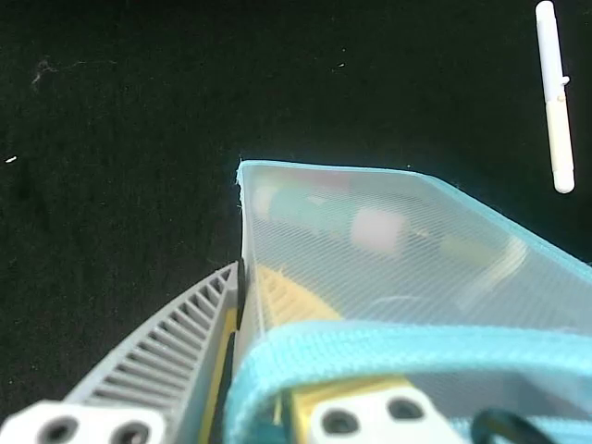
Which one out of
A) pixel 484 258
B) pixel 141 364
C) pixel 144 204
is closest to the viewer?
pixel 141 364

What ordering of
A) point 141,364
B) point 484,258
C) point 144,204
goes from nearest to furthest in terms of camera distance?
point 141,364, point 484,258, point 144,204

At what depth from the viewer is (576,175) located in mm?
287

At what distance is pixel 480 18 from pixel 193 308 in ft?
1.047

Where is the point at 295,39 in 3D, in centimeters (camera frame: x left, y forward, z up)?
(-0.7, 31.3, 13.1)

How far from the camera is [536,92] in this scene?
302 mm

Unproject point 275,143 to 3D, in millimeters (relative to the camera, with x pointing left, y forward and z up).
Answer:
(8, 293, 51)

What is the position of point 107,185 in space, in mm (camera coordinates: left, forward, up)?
(121, 287, 21)

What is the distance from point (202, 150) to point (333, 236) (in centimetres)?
12.6

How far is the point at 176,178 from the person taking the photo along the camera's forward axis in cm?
28.8

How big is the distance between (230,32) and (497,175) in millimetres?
216

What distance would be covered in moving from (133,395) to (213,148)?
0.229 m

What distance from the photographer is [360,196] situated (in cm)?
24.1

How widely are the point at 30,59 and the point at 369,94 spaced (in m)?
0.250

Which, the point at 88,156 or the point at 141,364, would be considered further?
the point at 88,156

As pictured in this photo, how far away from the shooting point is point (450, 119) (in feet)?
0.972

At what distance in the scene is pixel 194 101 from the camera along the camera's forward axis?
30.1 centimetres

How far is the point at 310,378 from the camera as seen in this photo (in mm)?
79

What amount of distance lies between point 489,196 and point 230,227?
0.573 ft

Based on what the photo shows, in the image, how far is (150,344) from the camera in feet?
0.306

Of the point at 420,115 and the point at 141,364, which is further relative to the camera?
the point at 420,115

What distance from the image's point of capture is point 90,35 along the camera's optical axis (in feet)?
1.032

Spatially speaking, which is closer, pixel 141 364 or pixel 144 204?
pixel 141 364
